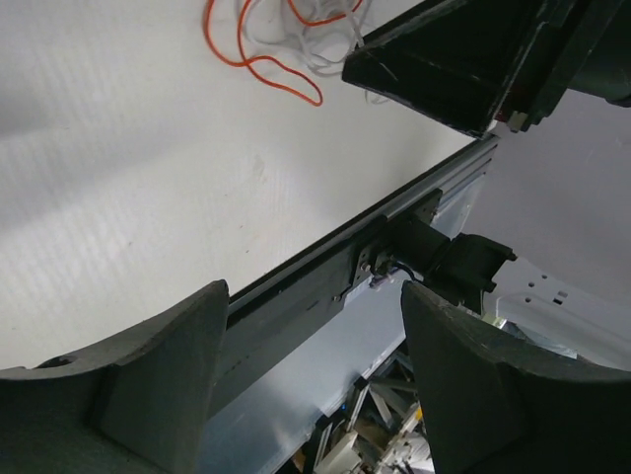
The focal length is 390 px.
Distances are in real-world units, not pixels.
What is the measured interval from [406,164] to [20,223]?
0.37 m

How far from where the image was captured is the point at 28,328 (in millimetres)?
202

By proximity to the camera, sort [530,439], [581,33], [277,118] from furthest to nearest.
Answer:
[277,118] → [581,33] → [530,439]

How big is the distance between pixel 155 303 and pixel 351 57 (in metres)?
0.20

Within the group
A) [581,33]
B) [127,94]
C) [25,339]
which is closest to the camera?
[581,33]

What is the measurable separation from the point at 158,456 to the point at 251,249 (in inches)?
9.09

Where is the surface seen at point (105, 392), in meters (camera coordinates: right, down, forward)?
(-0.037, 0.026, 0.066)

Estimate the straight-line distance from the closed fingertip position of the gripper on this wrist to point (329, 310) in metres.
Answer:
0.36

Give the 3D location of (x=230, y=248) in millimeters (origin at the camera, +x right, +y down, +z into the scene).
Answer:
(-66, 4, 291)

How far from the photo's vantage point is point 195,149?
219 mm

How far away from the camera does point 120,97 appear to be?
173 mm

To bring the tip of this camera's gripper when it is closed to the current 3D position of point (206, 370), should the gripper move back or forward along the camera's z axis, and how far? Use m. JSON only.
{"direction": "back", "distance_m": 0.026}

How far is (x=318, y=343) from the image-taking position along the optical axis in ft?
1.79

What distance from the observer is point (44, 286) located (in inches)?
7.72

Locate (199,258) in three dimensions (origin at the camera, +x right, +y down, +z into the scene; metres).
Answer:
(-0.084, 0.011, 0.272)

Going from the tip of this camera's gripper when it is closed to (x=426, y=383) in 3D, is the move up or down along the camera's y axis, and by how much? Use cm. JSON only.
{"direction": "down", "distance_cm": 2.6}

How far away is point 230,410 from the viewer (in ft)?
1.46

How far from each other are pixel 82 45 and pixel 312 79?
5.60 inches

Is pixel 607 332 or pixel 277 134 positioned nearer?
pixel 277 134

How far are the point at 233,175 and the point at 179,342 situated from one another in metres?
0.17

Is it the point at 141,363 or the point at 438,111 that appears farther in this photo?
the point at 438,111

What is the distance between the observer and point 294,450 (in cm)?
80.6

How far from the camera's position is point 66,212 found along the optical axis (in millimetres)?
184

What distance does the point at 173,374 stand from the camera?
0.10 metres

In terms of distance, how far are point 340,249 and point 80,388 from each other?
14.93 inches

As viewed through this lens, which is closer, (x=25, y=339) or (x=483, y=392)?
(x=483, y=392)

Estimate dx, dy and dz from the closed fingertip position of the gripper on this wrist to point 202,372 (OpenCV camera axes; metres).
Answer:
(-0.034, 0.023, -0.031)
